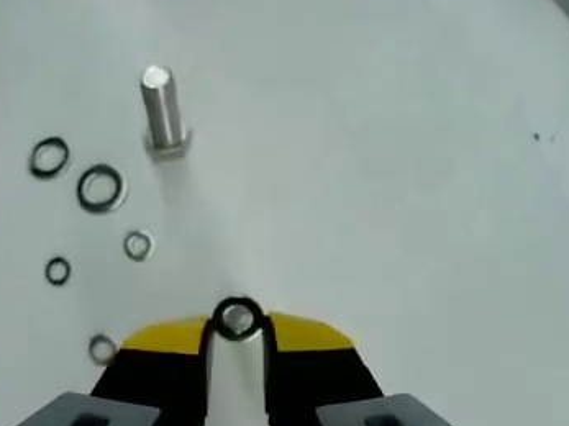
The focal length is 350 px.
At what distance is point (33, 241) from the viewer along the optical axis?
0.186m

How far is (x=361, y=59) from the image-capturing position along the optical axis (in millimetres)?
299

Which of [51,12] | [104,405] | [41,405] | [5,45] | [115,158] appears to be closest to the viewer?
[104,405]

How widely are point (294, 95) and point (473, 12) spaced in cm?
36.3

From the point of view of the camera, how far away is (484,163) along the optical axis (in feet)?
0.914

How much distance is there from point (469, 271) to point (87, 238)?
268 millimetres

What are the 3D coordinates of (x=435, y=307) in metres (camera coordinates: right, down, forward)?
(0.105, 0.067, 0.220)

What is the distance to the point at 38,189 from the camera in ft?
0.653

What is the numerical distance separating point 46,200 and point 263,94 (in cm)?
18.2

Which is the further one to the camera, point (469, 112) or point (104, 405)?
point (469, 112)

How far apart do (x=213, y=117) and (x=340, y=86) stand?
0.369 ft

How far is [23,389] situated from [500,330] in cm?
32.9

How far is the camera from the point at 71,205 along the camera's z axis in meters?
0.201

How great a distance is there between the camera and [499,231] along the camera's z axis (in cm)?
25.4

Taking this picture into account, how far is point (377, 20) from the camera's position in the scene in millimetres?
332

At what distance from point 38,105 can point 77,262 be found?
0.144 m

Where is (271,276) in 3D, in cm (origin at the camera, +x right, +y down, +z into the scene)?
(-0.7, 3.8, 21.0)

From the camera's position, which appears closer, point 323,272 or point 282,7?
point 323,272

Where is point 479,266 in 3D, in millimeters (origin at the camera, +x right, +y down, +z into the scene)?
(152, 45, 238)

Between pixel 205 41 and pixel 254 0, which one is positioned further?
pixel 254 0

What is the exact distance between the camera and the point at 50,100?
0.226 m

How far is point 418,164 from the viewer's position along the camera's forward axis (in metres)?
0.263

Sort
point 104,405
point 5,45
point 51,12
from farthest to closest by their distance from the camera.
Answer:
point 51,12
point 5,45
point 104,405
